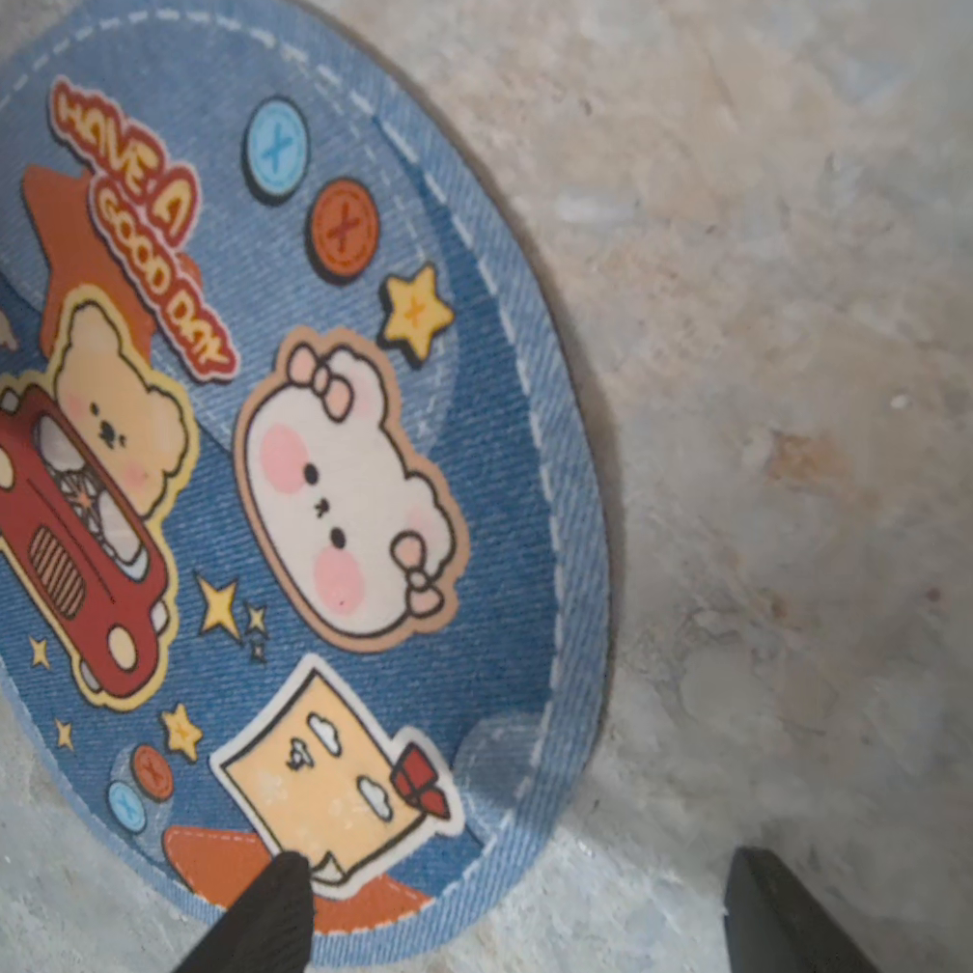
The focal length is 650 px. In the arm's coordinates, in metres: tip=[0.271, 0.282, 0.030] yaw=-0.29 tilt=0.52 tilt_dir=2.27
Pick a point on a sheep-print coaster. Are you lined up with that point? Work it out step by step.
Sheep-print coaster: pixel (286, 580)
Going straight down, the gripper lands at: (568, 804)
Gap right in the picture ≈ -0.058 m
Gap up in the picture ≈ 0.030 m
Picture right, in the arm's axes = (cos(yaw), sin(yaw)) = (cos(-0.29), sin(-0.29)) = (0.958, -0.286)
Picture up, in the arm's axes = (-sin(yaw), cos(yaw)) = (0.286, 0.958)
Move = gap right × picture right + gap up × picture up = -0.058 × (0.958, -0.286) + 0.030 × (0.286, 0.958) = (-0.047, 0.045) m
New position = tip + move = (0.271, 0.282) + (-0.047, 0.045) = (0.224, 0.327) m
Distance to move = √((-0.047)² + 0.045²) = 0.065 m
Lined up (within 0.02 m)? 0.065 ≥ 0.02, so no
